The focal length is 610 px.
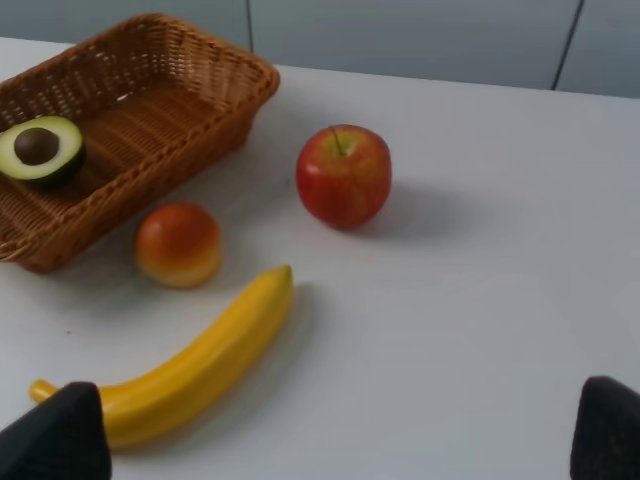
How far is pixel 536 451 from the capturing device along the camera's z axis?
0.391m

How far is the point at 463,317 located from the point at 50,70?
1.451 ft

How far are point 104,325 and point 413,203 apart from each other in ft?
0.895

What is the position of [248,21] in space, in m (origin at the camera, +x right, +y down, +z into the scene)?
(-0.098, -0.293, 0.816)

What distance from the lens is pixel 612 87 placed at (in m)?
0.784

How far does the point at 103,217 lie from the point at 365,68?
0.472 m

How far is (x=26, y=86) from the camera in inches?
22.59

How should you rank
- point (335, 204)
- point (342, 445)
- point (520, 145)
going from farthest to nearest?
1. point (520, 145)
2. point (335, 204)
3. point (342, 445)

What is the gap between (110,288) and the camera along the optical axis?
1.564 ft

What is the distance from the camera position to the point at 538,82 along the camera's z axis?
2.622 feet

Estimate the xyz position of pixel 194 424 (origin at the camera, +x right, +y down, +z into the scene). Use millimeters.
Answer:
(-83, 119, 400)

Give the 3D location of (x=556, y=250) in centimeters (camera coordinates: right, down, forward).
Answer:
(19.1, 0.8, 50.1)

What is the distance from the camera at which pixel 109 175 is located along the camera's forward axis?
55.3 cm

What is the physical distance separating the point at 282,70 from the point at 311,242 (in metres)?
0.259

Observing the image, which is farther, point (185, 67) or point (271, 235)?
point (185, 67)

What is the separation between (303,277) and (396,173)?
0.147m

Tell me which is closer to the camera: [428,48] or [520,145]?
[520,145]

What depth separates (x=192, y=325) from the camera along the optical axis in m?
0.454

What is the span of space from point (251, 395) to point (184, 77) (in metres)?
0.368

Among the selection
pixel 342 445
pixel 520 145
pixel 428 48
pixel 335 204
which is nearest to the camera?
pixel 342 445

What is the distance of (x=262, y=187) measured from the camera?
21.75 inches

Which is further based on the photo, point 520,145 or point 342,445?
point 520,145

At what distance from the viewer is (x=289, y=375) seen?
42.5 cm
